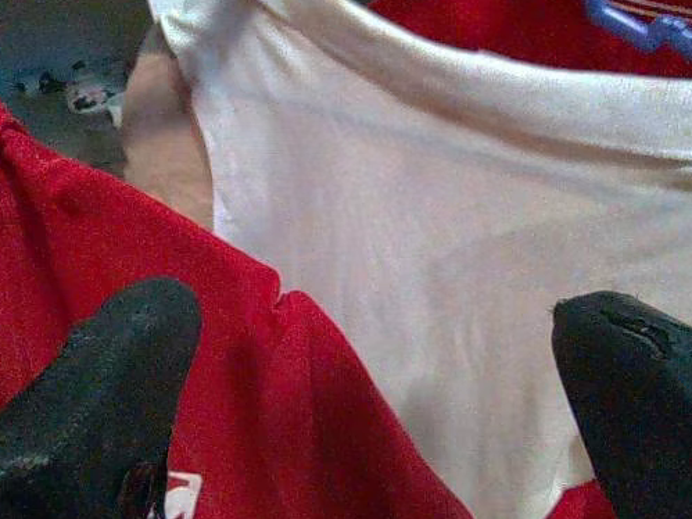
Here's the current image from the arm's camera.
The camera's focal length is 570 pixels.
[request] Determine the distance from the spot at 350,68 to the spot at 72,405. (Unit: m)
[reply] Approximately 0.236 meters.
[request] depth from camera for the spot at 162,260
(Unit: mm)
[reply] I'd say 195 millimeters.
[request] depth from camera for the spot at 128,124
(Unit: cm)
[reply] Looks like 36.3 centimeters.
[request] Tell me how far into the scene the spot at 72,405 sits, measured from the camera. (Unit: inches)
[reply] Maybe 2.5 inches.
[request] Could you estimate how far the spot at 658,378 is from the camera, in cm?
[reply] Roughly 7.3 centimeters from the viewpoint.
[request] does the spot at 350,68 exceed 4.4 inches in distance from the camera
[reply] Yes.
